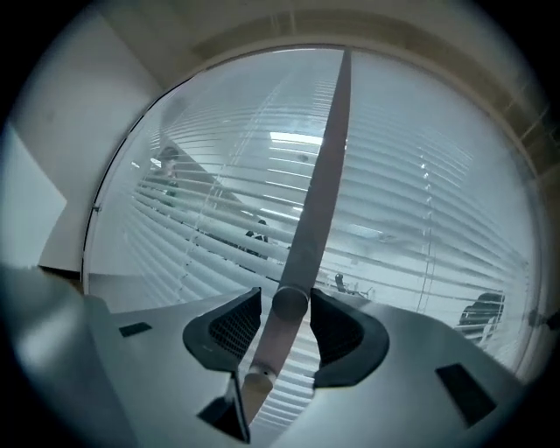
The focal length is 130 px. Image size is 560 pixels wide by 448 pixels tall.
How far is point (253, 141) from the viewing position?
7.63 inches

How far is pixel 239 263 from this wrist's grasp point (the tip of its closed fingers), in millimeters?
56

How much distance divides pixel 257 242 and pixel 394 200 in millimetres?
163

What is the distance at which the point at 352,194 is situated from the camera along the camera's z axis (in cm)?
13.2

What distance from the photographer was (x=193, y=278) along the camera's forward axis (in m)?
0.153

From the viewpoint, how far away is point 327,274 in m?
0.122

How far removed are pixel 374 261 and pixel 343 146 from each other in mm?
132

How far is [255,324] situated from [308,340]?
0.063 meters

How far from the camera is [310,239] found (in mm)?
120

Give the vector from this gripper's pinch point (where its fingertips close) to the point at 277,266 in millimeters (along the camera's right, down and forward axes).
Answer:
(4, -7, 28)

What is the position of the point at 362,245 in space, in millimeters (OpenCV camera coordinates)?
(83, 23, 120)

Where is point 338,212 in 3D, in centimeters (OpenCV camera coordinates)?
(6.0, -1.1, 13.1)

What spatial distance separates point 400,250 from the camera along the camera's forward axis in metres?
0.110

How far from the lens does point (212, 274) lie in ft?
0.487

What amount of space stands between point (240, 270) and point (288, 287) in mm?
63

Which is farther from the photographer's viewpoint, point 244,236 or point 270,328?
point 244,236

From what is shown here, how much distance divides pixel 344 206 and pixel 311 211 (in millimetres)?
40

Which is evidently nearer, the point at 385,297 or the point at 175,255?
the point at 385,297

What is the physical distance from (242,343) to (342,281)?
10.3cm

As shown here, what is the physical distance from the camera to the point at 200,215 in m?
0.174

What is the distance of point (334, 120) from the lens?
13.4cm

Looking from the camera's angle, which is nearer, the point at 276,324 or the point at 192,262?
the point at 276,324

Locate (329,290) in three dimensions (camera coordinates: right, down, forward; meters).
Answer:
(0.048, 0.068, 0.118)

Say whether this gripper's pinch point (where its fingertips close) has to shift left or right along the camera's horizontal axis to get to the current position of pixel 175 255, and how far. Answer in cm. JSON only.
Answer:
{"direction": "left", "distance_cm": 15.4}

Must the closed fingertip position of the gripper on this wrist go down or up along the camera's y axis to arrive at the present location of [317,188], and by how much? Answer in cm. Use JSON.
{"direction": "up", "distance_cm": 8.7}
